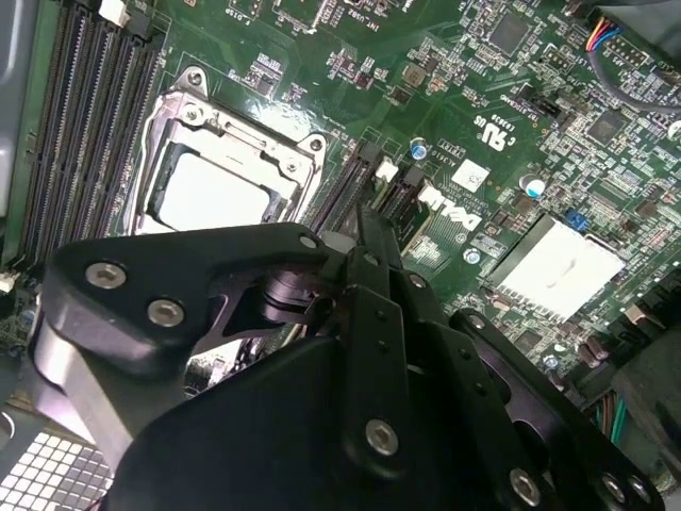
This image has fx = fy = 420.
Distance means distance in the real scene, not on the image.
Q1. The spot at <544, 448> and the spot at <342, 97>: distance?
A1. 14.1 centimetres.

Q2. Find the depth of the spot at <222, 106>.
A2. 17.6 centimetres.

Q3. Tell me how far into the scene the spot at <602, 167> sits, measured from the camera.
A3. 18.4 centimetres.

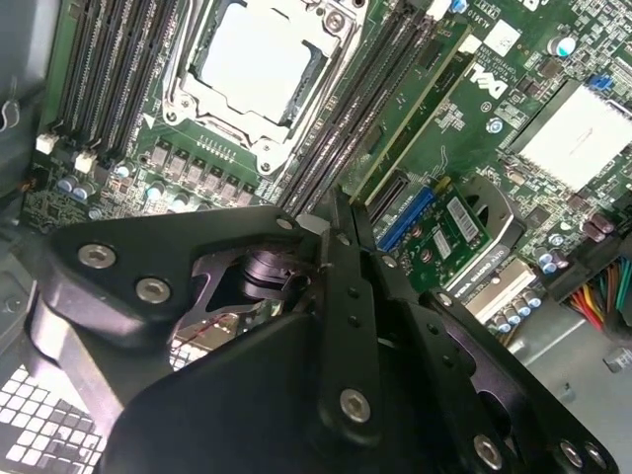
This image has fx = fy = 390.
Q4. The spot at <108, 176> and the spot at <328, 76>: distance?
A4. 13.9 centimetres.

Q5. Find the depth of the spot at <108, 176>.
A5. 22.7 centimetres.

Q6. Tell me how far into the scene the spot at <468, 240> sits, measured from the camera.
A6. 17.1 centimetres.

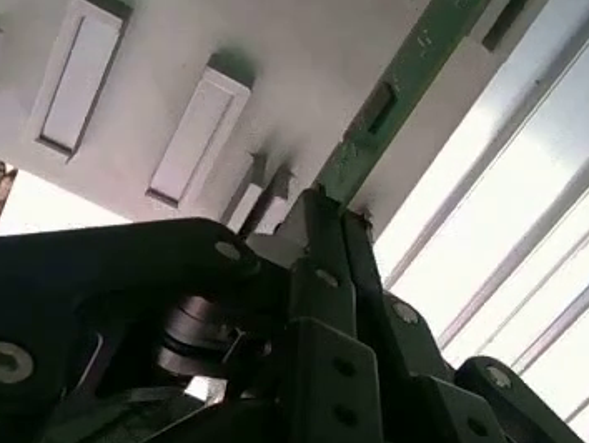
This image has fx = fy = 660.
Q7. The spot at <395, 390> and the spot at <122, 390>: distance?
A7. 4.4 centimetres.

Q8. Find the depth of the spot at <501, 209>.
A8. 26.8 centimetres.

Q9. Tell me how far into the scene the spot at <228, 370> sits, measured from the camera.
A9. 11.3 centimetres.

